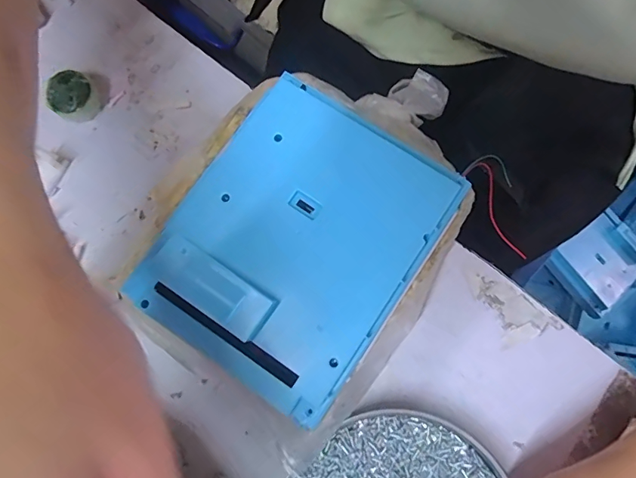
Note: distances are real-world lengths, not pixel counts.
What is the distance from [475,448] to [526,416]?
0.044 metres

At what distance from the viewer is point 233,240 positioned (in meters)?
0.230

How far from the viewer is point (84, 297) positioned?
0.120 meters

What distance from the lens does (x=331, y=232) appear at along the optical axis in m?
0.233

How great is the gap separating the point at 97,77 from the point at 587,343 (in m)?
0.378

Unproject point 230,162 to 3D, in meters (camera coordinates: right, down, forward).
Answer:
(-0.048, -0.042, 0.239)

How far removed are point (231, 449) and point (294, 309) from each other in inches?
4.38

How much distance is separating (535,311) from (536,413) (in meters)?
0.062

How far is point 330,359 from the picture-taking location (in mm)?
221

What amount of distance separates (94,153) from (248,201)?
0.140 m

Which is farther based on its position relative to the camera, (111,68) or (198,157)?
(111,68)

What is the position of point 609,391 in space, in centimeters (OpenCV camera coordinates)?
(18.3, 9.6, 27.3)

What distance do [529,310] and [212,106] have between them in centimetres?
25.6

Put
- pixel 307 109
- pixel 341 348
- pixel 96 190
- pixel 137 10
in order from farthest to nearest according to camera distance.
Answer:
1. pixel 137 10
2. pixel 96 190
3. pixel 307 109
4. pixel 341 348

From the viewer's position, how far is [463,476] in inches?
9.74

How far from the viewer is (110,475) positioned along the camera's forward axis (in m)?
0.112

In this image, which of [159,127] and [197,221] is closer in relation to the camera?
[197,221]

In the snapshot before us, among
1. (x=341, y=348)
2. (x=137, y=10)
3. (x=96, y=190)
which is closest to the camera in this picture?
(x=341, y=348)

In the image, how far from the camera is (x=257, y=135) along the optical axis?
0.243 meters

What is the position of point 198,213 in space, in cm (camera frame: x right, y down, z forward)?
(-6.4, -1.4, 23.4)

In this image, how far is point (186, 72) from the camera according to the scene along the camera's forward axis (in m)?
0.317

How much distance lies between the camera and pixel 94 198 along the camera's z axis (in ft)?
0.963

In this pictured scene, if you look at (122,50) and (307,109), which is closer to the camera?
(307,109)
